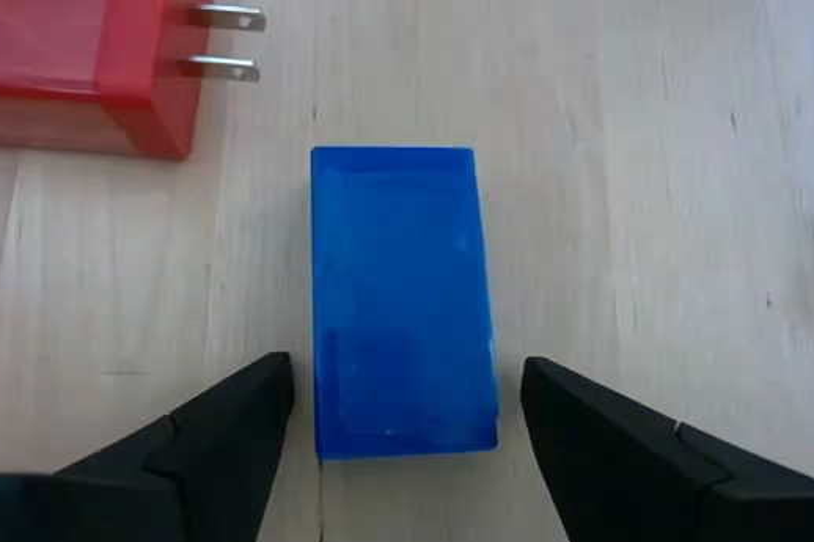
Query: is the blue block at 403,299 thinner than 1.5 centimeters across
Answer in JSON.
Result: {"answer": false}
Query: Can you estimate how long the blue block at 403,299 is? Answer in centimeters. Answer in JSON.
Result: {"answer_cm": 5.9}
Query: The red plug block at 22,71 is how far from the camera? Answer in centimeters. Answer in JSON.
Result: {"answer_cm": 9.4}
